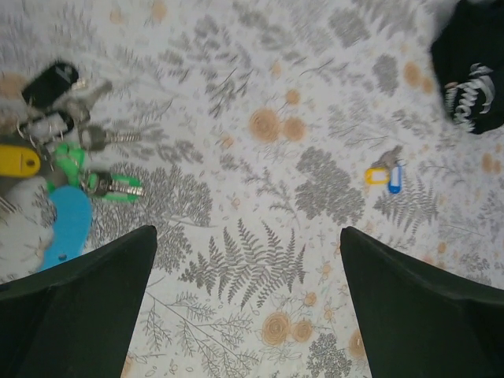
Looking through the camera, the yellow-tagged key at 20,161 is about 23.5 cm away.
The light-blue strap at 74,212 is located 18.4 cm from the end effector's fingertips.
From the end effector fingertips to the tag at 53,83 it is 22.1 cm.
Horizontally, the yellow-tagged key at 20,161 is offset from the gripper to the left.
